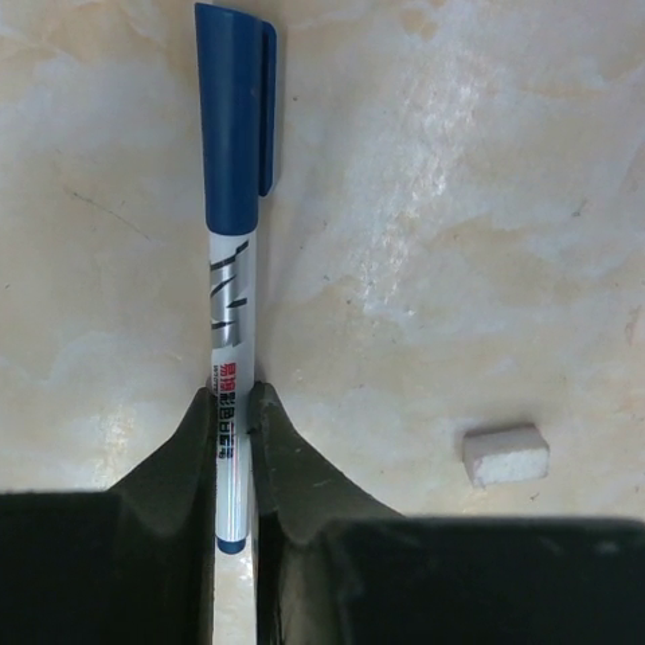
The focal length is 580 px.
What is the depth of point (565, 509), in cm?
17.6
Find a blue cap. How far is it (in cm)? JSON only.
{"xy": [234, 34], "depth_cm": 10.1}
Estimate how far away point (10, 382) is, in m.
0.148
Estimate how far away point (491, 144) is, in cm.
12.0
